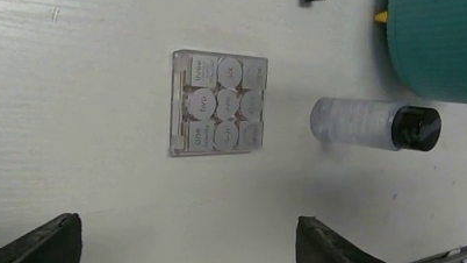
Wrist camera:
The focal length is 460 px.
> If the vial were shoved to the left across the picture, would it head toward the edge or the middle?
The middle
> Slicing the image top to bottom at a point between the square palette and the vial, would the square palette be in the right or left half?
Left
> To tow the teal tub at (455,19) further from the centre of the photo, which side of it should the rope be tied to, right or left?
Right
